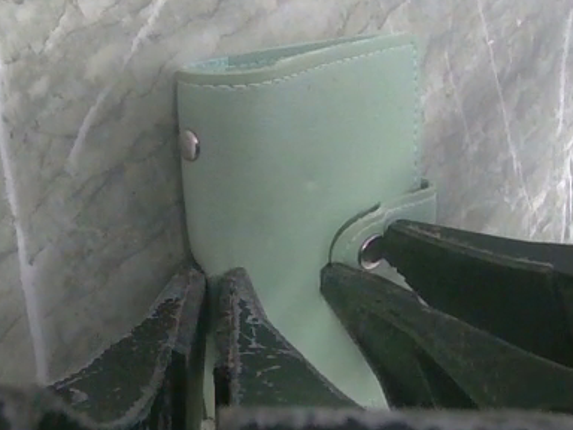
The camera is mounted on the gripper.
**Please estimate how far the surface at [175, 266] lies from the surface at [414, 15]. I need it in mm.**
Around 103 mm, point to point.

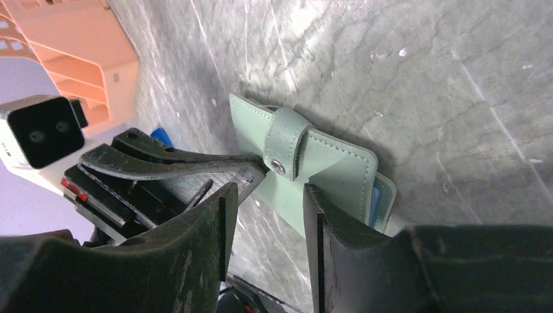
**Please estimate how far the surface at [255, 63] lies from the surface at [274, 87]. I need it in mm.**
Around 17 mm, point to point.

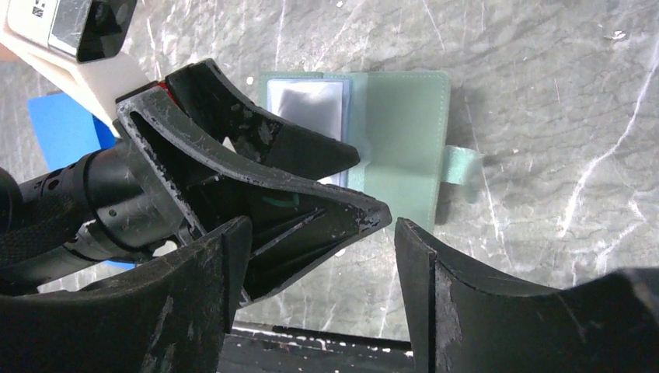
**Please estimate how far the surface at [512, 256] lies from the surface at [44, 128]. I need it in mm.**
Around 562 mm, point to point.

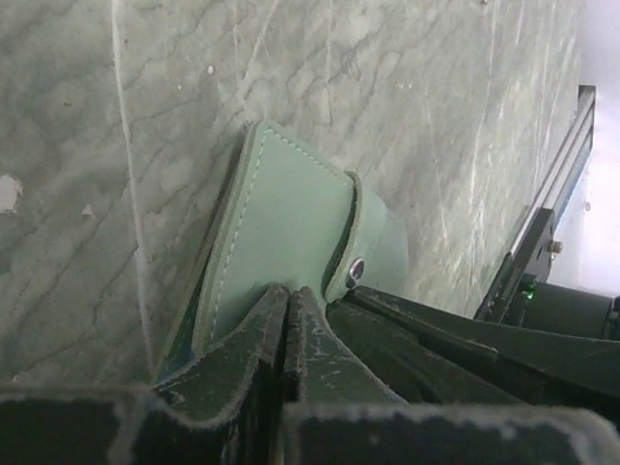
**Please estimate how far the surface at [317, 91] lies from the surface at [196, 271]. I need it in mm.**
Around 66 mm, point to point.

